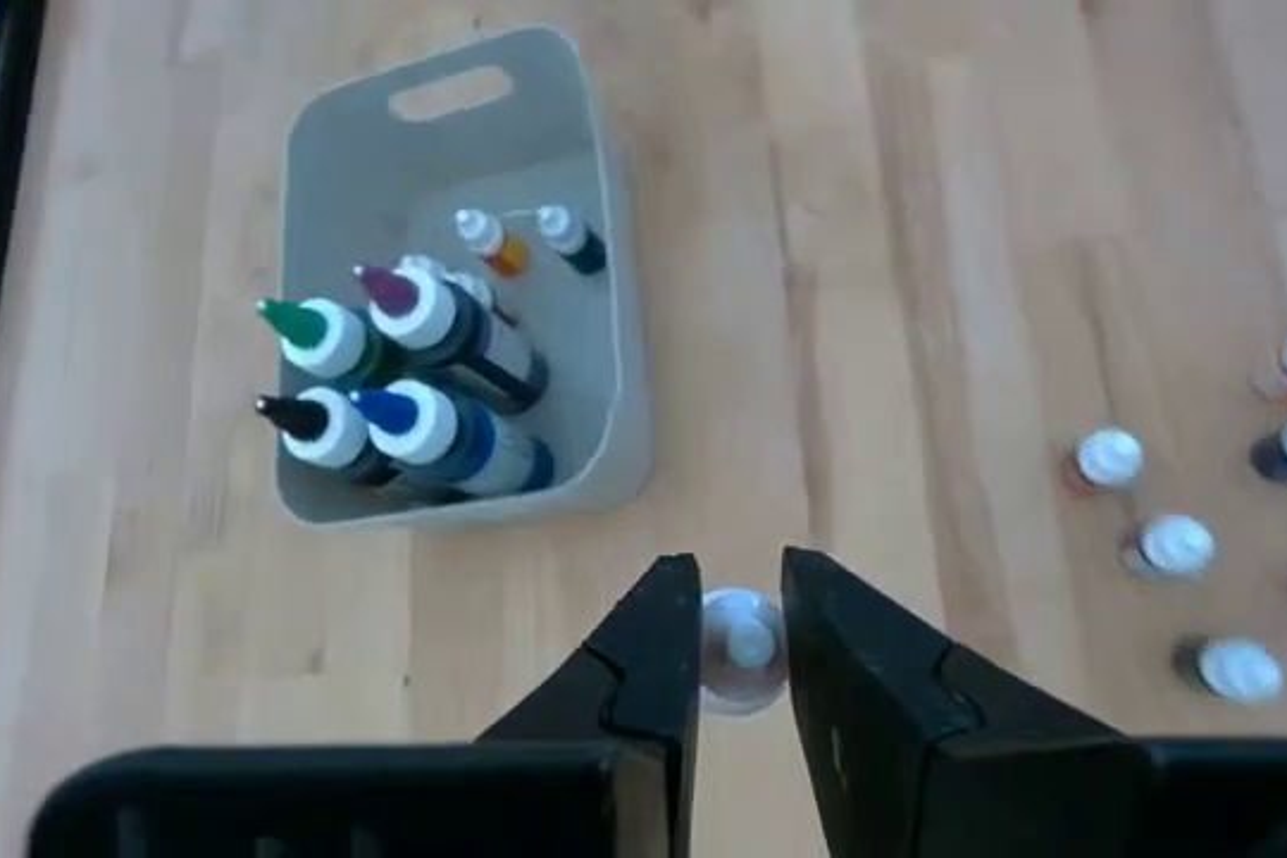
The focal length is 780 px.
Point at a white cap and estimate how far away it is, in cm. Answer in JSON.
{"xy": [1240, 668], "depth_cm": 23.7}
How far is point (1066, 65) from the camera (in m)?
0.331
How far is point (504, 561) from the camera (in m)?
0.349
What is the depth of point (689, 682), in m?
0.072
